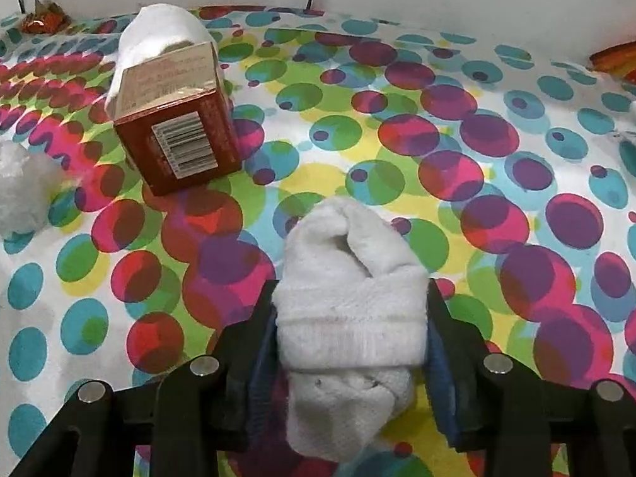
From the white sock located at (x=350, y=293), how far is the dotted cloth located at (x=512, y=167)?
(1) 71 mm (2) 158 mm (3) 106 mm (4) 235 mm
3
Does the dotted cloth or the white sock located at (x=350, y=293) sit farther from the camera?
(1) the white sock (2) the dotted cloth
2
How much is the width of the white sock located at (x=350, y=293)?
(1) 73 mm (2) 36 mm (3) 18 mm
2
